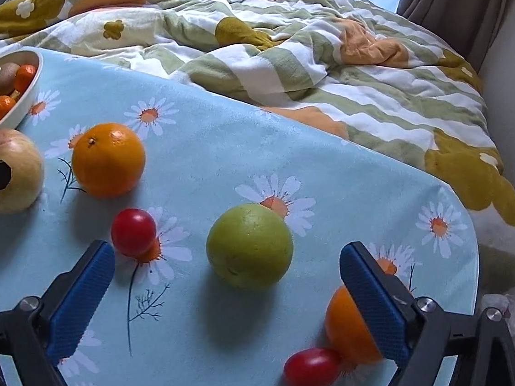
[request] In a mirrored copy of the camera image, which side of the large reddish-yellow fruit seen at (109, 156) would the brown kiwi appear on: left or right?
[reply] Right
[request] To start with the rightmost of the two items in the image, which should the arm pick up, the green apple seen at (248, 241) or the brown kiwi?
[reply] The green apple
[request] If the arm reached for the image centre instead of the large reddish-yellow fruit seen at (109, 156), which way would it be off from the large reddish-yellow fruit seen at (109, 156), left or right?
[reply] Right
